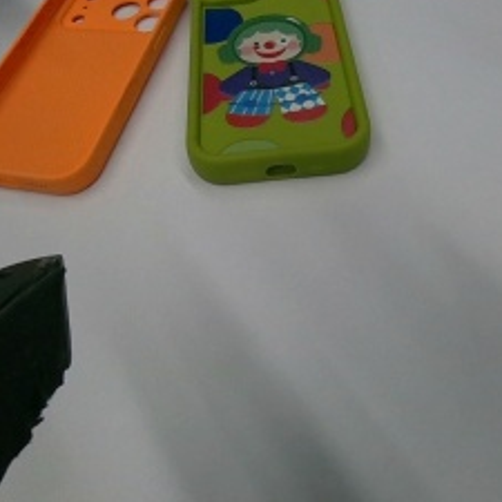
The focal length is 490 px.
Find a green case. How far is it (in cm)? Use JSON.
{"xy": [277, 112], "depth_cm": 20.5}
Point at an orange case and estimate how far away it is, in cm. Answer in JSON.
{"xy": [32, 139], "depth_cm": 22.6}
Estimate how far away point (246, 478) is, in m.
0.14
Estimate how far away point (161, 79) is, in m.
0.24
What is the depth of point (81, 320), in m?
0.17
